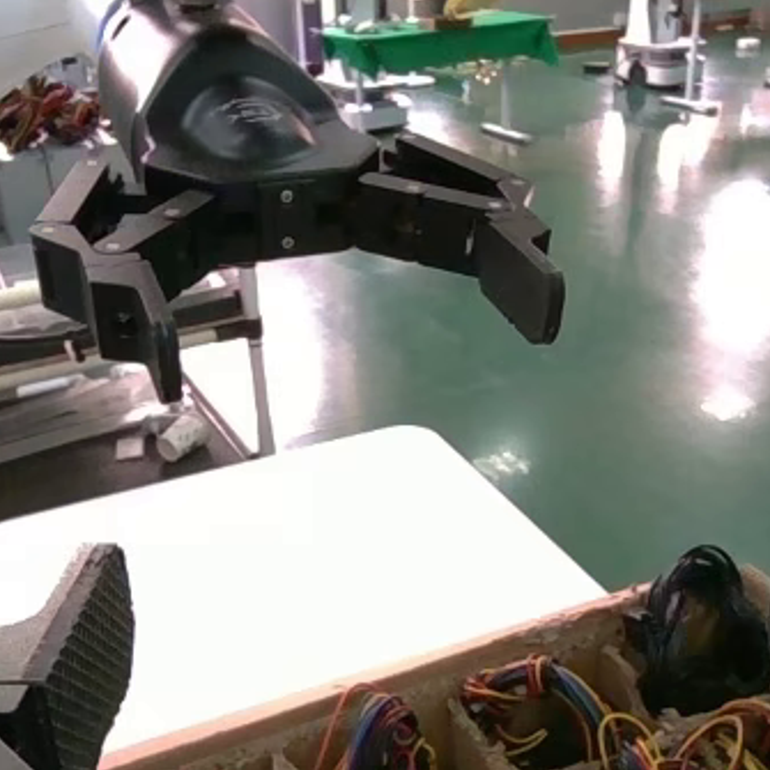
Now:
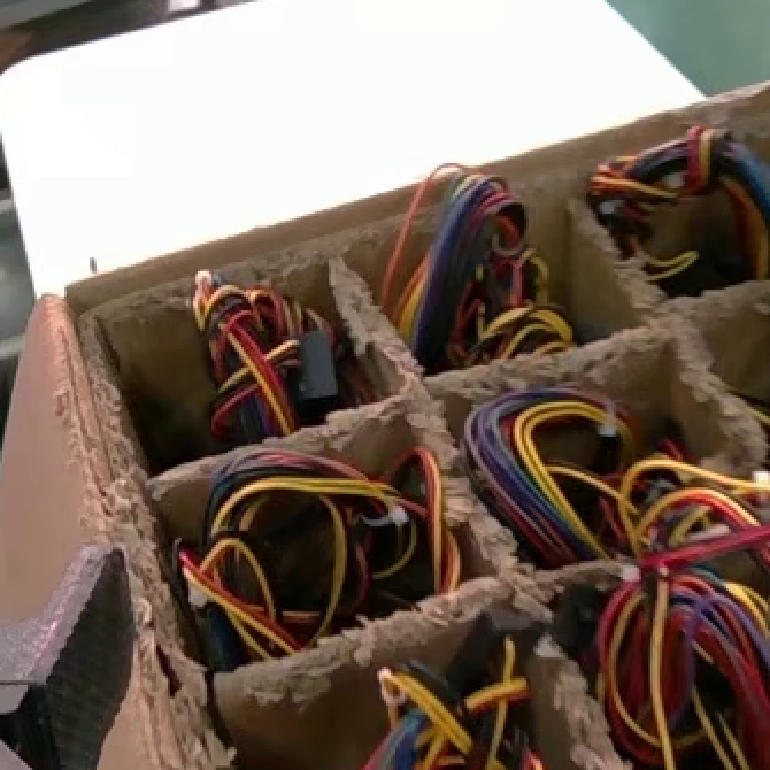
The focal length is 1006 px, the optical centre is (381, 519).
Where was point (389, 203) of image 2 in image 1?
[317, 708]
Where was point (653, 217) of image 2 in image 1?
[510, 711]
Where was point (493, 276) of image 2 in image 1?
[394, 762]
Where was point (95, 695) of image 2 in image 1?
on the gripper
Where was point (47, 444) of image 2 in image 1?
out of view
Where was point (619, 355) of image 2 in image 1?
out of view
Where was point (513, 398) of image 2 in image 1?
out of view
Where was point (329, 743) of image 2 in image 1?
out of view
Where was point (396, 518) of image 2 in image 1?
out of view
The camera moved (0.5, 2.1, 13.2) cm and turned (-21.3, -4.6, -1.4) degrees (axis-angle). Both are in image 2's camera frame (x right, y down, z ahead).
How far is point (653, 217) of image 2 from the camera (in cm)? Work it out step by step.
Match in image 1: (510, 711)
Lens distortion: small
Corrected for the turn = (510, 711) rotated by (21.3, 4.6, 1.4) degrees = (594, 337)
Disparity in y = 337 - 217 = 120 px
Pixels from centre = 337 - 519 = -182 px
Depth = (focal length * move down - pixels from centre * move ahead) / disparity = (1006 * 2.1 - (-182) * 13.2) / 120 = (2112.6 - (-2402.4)) / 120 = 4515 / 120 = 37.6 cm
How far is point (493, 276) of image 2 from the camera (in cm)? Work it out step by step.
Match in image 1: (394, 762)
Lens distortion: small
Corrected for the turn = (394, 762) rotated by (21.3, 4.6, 1.4) degrees = (474, 384)
Disparity in y = 384 - 276 = 108 px
Pixels from centre = 384 - 519 = -135 px
Depth = (focal length * move down - pixels from centre * move ahead) / disparity = (1006 * 2.1 - (-135) * 13.2) / 108 = (2112.6 - (-1782)) / 108 = 3894.6 / 108 = 36.1 cm
